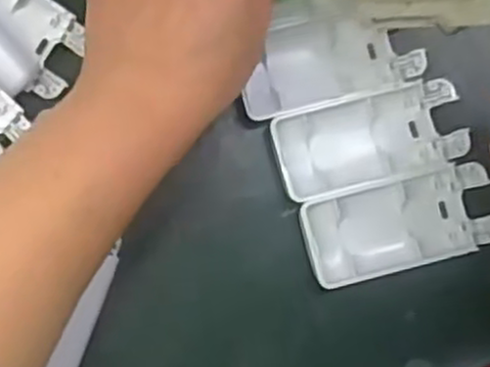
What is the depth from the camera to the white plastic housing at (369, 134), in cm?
38.1
